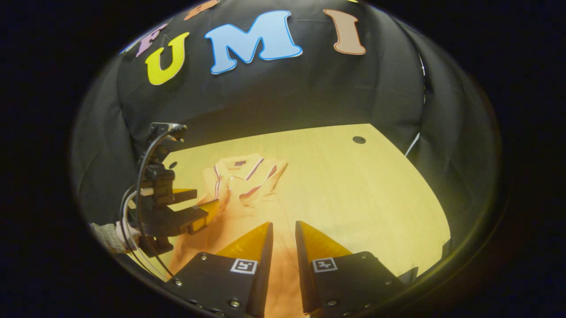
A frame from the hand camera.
Query: Please report the distance between the lens and the spot at (372, 135). No need to be exact. Don't use digits.
Result: fifty-four centimetres
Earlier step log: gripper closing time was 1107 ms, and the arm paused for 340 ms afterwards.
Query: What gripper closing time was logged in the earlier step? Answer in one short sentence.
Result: The logged gripper closing time was 1107 ms.
Query: Can you tell if the table at pixel (353, 198) is closer to the camera than the spot at pixel (241, 185)? Return a boolean.
Result: true
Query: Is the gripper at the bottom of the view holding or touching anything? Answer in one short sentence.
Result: Its two fingers are open with nothing clearly gripped between them, though orange fabric lies beneath or close to them.
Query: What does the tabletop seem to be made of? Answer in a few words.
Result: Light-coloured wood
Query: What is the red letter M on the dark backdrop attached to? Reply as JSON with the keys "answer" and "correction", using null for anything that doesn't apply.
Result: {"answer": null, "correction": "The letter M on the dark backdrop is blue, not red."}
